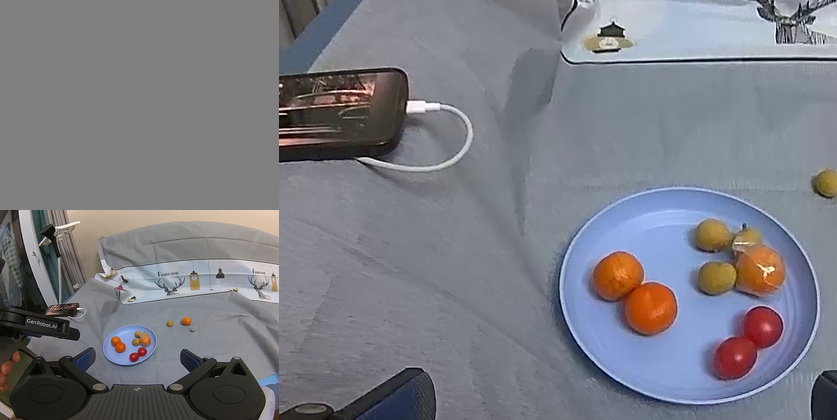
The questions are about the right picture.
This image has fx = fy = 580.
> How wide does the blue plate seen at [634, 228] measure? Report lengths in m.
about 0.20 m
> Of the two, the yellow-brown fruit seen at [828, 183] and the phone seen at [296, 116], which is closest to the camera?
the phone
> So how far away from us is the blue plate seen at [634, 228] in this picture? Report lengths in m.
about 0.48 m
